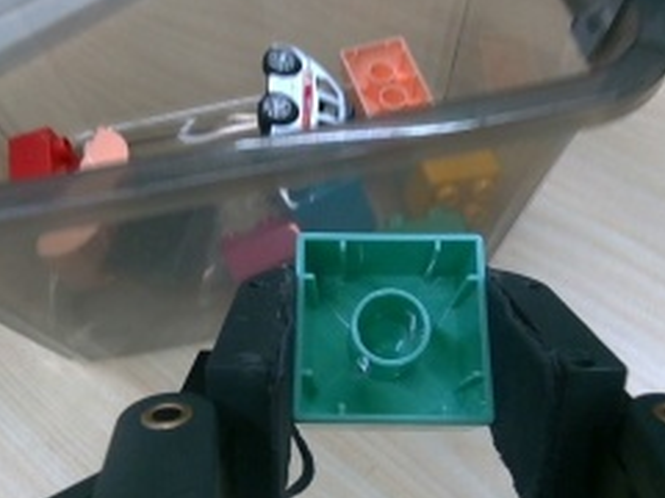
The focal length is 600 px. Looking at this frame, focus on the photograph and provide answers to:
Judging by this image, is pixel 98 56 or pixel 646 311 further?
pixel 98 56

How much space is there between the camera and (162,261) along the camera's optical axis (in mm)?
181

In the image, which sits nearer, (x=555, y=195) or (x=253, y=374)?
(x=253, y=374)

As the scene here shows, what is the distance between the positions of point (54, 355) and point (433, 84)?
0.728 feet

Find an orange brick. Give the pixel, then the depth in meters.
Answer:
(389, 76), 0.288 meters

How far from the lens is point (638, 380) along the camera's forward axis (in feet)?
0.774

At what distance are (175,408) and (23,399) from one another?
0.204 meters

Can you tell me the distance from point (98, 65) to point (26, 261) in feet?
0.662

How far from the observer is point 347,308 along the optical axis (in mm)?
115

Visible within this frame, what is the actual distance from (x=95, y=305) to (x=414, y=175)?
11.2 cm

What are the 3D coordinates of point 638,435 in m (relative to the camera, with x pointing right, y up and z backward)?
(0.034, -0.021, -0.066)

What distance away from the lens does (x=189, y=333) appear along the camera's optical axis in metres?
0.239

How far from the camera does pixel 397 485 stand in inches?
8.62

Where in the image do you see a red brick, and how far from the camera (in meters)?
[40, 156], 0.262 meters

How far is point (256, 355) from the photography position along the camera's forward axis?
0.248 feet

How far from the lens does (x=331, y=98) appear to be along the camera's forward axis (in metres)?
0.264

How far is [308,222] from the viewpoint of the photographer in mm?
179

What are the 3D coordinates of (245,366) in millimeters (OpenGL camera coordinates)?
(-11, -15, -73)

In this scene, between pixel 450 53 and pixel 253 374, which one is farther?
pixel 450 53

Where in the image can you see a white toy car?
(297, 81)
